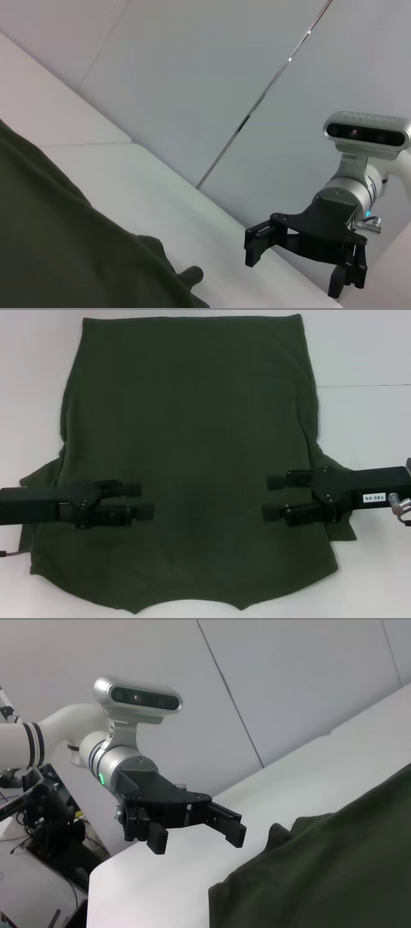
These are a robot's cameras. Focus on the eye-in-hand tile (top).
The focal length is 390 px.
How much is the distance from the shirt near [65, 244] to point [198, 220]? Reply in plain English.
It comes to 326mm.
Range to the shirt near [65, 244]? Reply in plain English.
It's roughly 412mm from the lens.
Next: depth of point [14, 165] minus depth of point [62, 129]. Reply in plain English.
Estimated -204mm.
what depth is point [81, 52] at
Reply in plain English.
Roughly 927mm from the viewpoint.
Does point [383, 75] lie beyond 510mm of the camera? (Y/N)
Y
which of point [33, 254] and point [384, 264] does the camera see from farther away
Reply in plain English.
Point [384, 264].
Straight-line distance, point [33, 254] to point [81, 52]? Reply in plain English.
They're about 659mm apart.
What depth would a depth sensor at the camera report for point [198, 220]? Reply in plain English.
Somewhere near 707mm.
